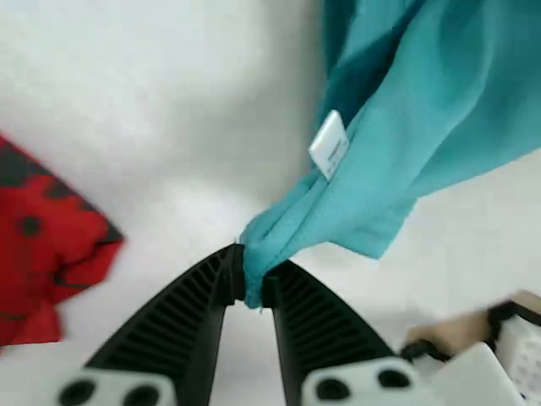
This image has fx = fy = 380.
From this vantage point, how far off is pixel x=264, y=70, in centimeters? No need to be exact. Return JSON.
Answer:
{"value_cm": 16}
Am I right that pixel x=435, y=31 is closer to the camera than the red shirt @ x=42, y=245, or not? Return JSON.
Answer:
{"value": true}
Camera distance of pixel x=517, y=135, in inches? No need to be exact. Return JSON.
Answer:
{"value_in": 6}
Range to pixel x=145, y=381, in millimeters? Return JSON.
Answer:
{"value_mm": 73}
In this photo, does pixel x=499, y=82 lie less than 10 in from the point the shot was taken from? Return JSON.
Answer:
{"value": true}
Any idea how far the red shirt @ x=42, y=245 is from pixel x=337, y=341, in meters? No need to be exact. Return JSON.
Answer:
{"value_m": 0.14}
